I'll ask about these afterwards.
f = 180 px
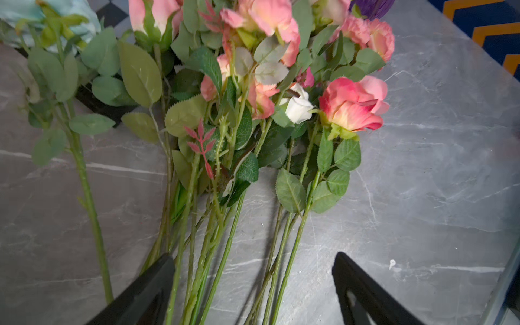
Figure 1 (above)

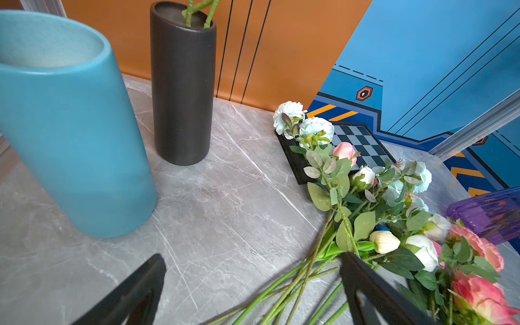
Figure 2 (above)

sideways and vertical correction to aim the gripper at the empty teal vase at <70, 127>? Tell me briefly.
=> That's 12.2 cm to the left and 5.2 cm up.
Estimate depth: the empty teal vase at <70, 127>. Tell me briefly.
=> Roughly 12.0 cm.
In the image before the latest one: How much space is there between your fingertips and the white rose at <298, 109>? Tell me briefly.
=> My estimate: 16.9 cm.
